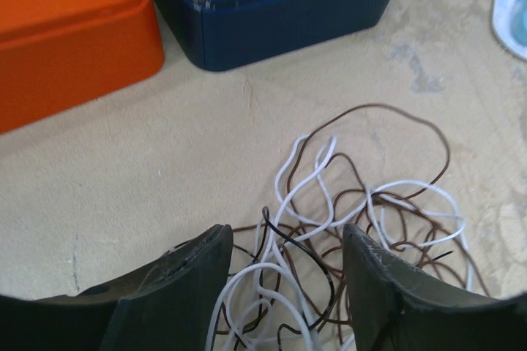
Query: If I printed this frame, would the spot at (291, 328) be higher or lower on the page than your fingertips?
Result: lower
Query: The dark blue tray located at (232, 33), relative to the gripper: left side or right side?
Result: left
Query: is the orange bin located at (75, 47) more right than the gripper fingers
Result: no
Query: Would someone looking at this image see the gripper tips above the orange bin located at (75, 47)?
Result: no
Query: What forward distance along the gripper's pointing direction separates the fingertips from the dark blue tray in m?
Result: about 0.122m
